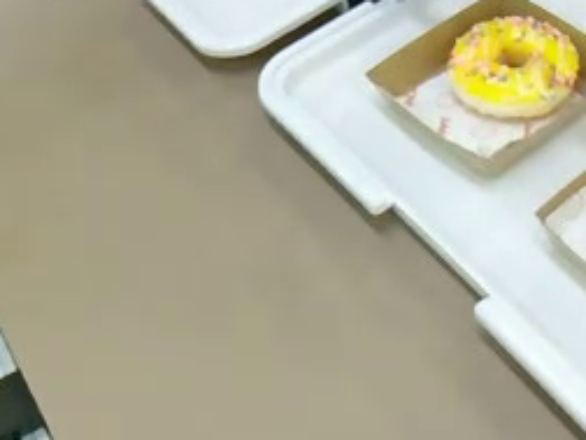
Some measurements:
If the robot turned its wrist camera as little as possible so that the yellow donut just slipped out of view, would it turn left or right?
left
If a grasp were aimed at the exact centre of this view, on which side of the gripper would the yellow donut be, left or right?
right
